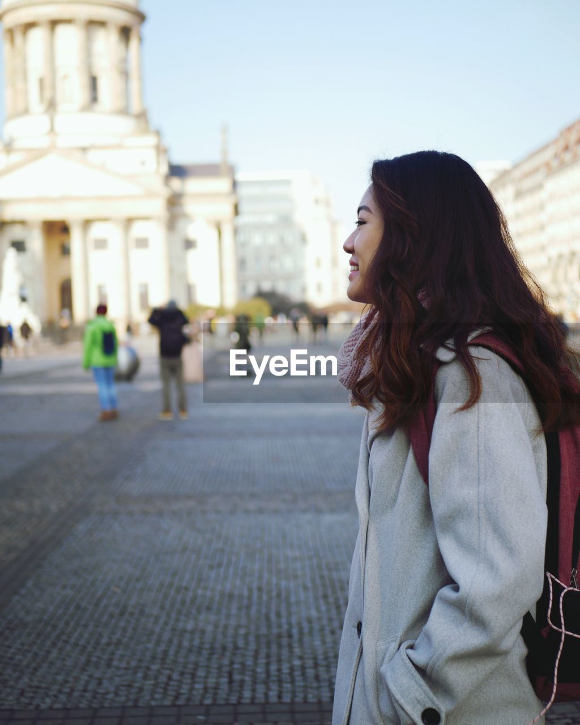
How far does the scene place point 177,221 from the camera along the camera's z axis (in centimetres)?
7469

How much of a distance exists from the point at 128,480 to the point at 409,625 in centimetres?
751

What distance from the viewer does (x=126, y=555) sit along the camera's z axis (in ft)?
20.3

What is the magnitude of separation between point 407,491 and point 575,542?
1.07ft

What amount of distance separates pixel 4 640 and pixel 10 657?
234 mm

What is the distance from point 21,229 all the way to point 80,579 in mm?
68241

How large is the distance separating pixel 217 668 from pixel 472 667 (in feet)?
9.28

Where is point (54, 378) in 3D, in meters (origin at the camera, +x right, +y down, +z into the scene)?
(-6.35, 0.42, 25.06)

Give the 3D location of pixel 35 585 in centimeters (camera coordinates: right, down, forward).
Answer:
(-151, 133, 554)

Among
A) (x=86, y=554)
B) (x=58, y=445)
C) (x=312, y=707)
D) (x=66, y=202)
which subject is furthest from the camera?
(x=66, y=202)

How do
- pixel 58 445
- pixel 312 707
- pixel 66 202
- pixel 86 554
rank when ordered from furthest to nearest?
pixel 66 202, pixel 58 445, pixel 86 554, pixel 312 707

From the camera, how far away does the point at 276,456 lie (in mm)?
10375

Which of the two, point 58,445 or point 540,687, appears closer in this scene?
point 540,687

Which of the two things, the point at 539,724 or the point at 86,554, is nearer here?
the point at 539,724

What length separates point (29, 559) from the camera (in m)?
6.13

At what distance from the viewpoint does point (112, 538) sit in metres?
6.67

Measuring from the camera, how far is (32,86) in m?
76.1

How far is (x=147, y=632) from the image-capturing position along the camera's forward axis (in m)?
4.68

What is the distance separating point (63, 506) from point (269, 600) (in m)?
3.10

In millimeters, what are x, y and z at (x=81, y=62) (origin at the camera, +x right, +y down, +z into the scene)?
(-16655, -23997, 74375)

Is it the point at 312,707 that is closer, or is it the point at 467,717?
the point at 467,717

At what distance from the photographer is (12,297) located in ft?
142

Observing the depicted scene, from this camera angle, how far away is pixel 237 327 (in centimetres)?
2048
